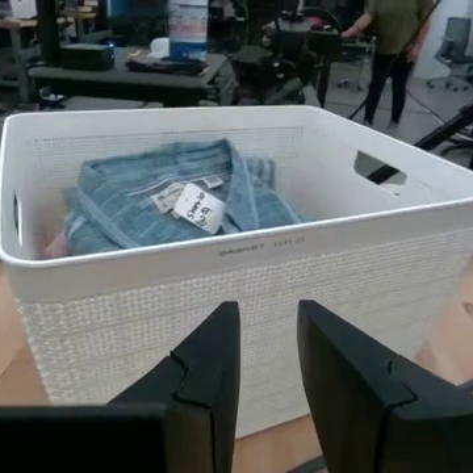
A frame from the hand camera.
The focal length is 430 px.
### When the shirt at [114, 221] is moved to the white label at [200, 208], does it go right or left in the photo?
right

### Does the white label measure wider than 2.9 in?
no

